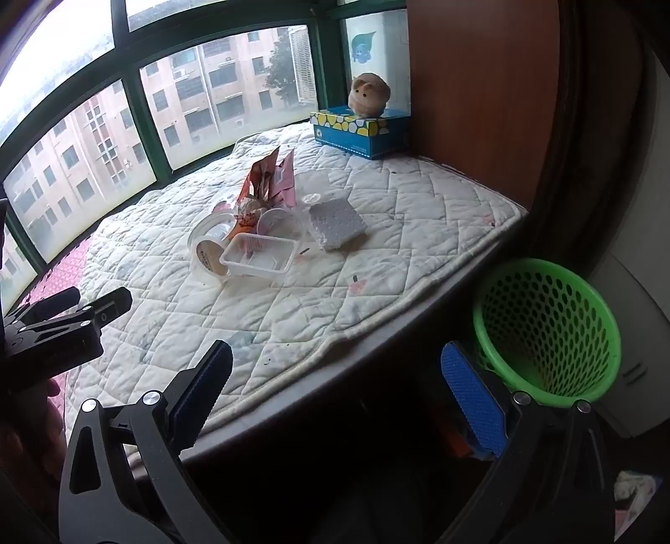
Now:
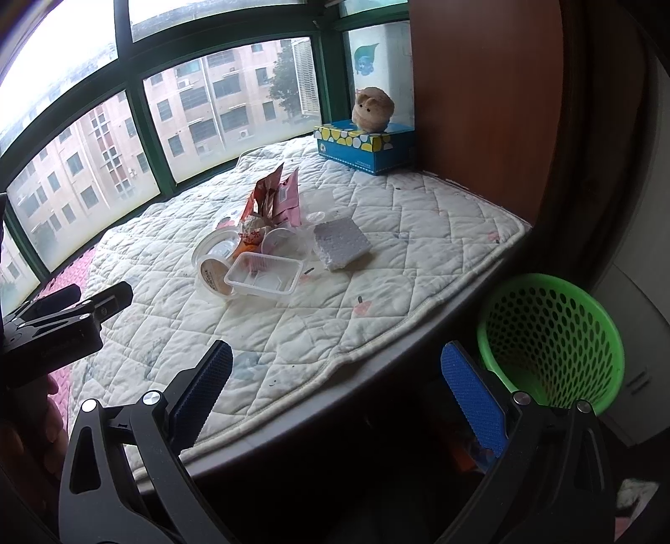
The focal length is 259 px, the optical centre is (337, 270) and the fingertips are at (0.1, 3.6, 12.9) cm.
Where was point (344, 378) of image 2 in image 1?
[339, 356]
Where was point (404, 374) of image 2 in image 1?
[399, 355]
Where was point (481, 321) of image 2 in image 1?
[476, 303]
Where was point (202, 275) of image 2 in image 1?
[197, 257]
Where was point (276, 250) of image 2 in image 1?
[272, 231]
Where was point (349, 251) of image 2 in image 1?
[343, 232]
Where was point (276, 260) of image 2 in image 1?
[271, 240]
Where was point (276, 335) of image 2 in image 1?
[271, 314]
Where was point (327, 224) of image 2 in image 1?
[322, 205]
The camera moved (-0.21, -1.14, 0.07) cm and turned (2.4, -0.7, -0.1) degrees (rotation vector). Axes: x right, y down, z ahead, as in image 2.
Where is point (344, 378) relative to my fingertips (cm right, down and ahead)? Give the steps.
In image 1: (339, 356)
Lens distortion: too large to triangulate
Estimated depth ≈ 22.8 cm
Right of the camera ≈ 0.7 cm
Down from the camera ≈ 10.1 cm
From the fingertips = (right, down, depth) - fingertips = (0.7, 10.1, 22.8) - (0.1, 3.6, 12.9) = (0.6, 6.5, 9.9) cm
Between the fingers? no
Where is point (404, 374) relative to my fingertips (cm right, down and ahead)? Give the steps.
In image 1: (399, 355)
Lens distortion: small
Without the rotation = (399, 355) rotated by (-2.4, 0.7, 0.1) degrees = (403, 368)
Parallax in y = 368 - 374 = -6 px, too small to triangulate
Estimated depth ≈ 27.5 cm
Right of the camera ≈ 7.8 cm
Down from the camera ≈ 12.1 cm
From the fingertips = (right, down, depth) - fingertips = (7.8, 12.1, 27.5) - (0.1, 3.6, 12.9) = (7.7, 8.5, 14.6) cm
Between the fingers? no
